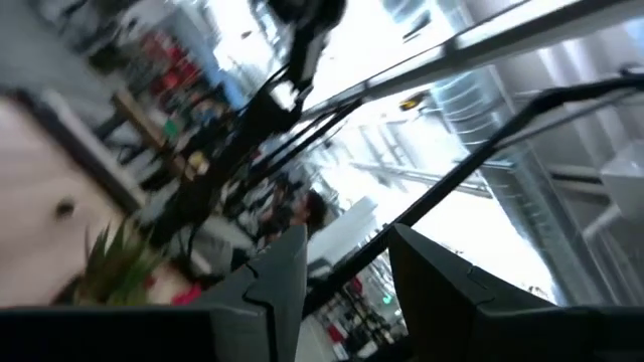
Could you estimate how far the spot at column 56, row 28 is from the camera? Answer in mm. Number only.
3852
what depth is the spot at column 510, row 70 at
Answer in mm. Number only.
2235
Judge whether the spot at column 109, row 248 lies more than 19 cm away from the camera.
yes
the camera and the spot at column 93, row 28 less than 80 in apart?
no
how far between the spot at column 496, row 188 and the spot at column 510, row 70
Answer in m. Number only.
1.056
